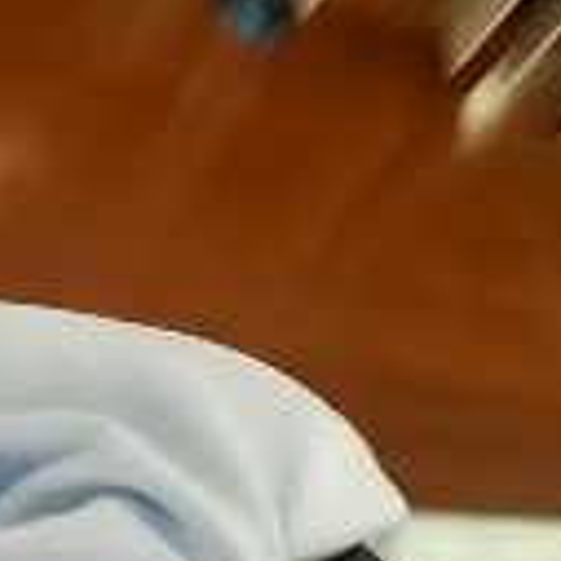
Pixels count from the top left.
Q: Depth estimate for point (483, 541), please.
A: 83.6 centimeters.
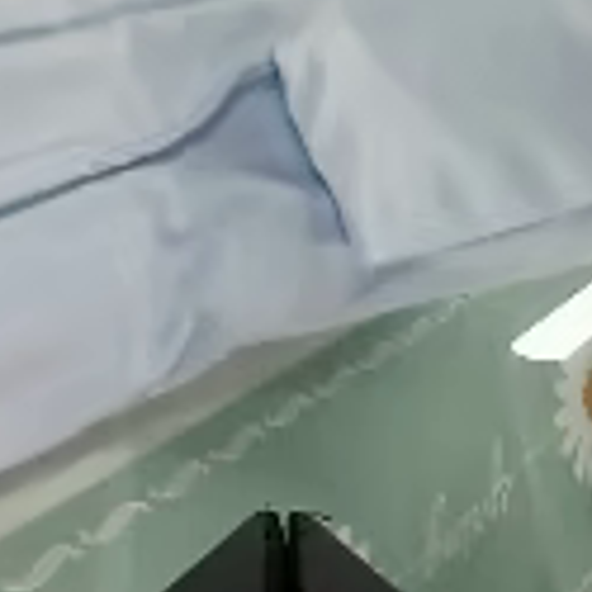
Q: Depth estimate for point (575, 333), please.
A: 70.8 centimeters.
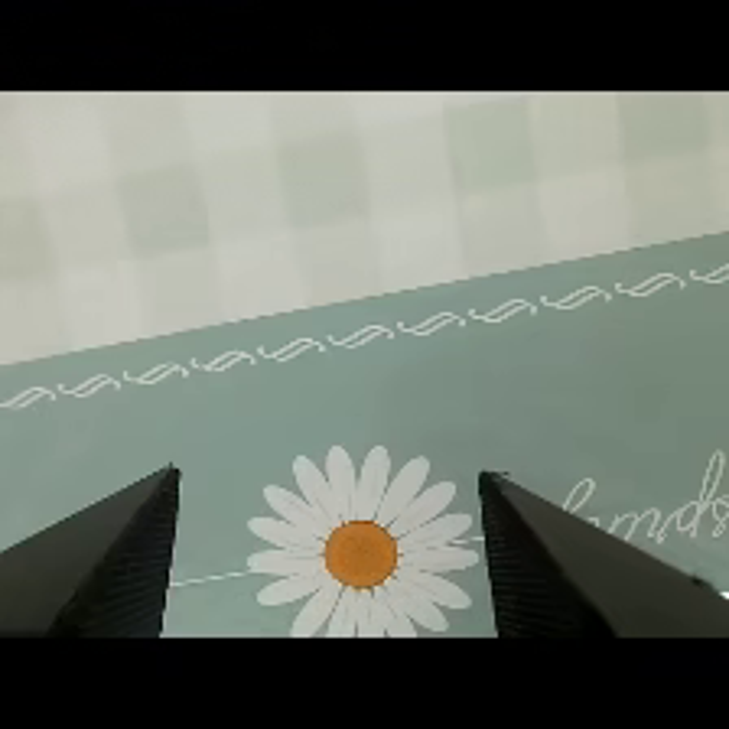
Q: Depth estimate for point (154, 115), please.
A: 37.0 centimeters.
